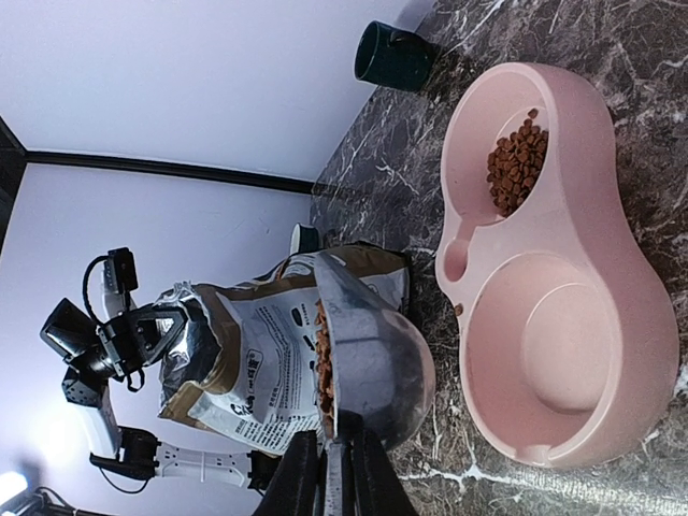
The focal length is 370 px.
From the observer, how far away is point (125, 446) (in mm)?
564

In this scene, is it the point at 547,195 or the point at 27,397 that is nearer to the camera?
the point at 547,195

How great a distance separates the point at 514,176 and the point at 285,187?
894 millimetres

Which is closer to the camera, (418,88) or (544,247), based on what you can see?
(544,247)

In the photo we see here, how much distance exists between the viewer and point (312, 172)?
1042mm

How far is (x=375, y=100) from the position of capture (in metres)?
0.64

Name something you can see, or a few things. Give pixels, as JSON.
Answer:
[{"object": "clear scoop", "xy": [377, 355]}]

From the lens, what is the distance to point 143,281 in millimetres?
902

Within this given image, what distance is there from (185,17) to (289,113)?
329 millimetres

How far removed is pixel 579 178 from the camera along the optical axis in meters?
0.18

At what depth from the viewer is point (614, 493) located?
5.85 inches

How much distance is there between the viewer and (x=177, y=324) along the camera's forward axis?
1.223 feet

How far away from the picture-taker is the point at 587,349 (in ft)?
0.65

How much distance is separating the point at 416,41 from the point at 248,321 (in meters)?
0.39

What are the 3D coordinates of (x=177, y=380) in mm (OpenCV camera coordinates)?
(-172, 134, 366)

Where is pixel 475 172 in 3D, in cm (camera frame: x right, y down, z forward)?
(12.6, -7.6, 30.6)

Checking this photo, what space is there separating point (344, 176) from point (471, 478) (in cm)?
62.8
